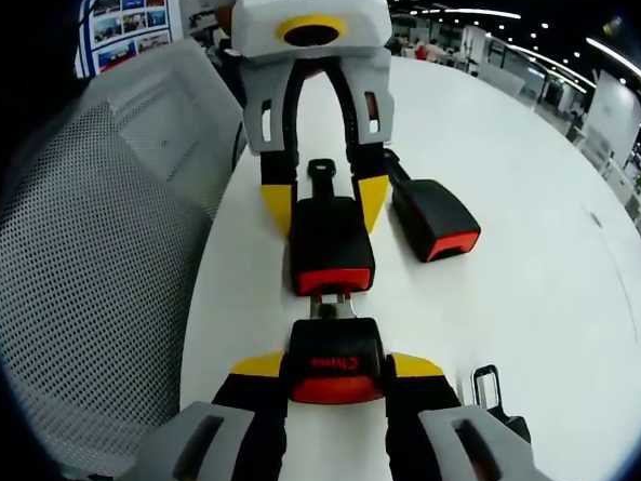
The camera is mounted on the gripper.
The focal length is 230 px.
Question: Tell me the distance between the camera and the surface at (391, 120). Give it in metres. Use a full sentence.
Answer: In camera coordinates, the surface at (391, 120) has a depth of 0.134 meters.

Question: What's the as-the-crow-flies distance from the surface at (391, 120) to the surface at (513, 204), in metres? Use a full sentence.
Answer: The distance separating the surface at (391, 120) and the surface at (513, 204) is roughly 0.204 meters.

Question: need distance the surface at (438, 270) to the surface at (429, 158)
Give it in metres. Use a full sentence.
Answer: Going straight from the surface at (438, 270) to the surface at (429, 158) covers 0.169 meters.

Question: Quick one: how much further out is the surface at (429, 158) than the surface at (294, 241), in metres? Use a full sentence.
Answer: The surface at (429, 158) sits deeper in the scene than the surface at (294, 241), by 0.108 meters.

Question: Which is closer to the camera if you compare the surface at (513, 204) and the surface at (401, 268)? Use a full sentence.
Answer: Between the surface at (401, 268) and the surface at (513, 204), the nearer to the camera turns out to be the surface at (401, 268).

